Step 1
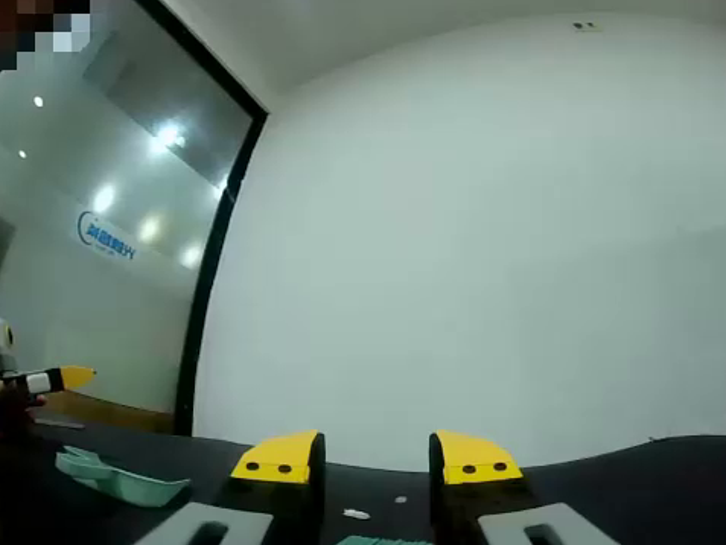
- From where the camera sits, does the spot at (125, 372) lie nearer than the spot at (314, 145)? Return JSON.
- {"answer": true}
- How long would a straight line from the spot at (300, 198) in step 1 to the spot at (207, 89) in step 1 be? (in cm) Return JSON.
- {"answer_cm": 85.1}
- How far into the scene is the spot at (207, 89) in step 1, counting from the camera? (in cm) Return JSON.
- {"answer_cm": 125.1}
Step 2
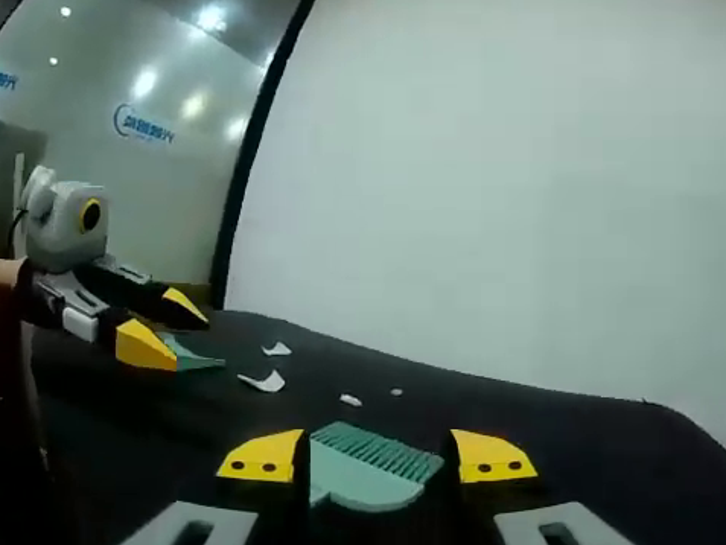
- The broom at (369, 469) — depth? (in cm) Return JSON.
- {"answer_cm": 21.7}
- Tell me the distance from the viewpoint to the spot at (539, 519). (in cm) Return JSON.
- {"answer_cm": 4.7}
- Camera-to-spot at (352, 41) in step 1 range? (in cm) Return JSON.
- {"answer_cm": 132.1}
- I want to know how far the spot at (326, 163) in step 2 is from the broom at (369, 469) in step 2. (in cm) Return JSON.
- {"answer_cm": 87.9}
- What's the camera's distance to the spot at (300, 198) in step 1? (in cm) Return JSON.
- {"answer_cm": 110.5}
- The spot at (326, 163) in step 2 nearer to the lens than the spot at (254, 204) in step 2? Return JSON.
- {"answer": true}
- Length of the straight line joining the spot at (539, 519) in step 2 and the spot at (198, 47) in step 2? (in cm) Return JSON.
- {"answer_cm": 138.7}
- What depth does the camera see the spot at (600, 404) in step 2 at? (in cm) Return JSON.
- {"answer_cm": 42.5}
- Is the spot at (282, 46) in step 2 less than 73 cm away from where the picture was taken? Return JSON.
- {"answer": false}
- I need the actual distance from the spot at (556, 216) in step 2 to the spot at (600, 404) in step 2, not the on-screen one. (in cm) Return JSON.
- {"answer_cm": 39.1}
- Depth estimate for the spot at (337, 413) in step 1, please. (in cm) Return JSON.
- {"answer_cm": 72.0}
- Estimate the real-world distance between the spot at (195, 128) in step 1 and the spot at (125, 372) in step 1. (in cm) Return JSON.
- {"answer_cm": 103.1}
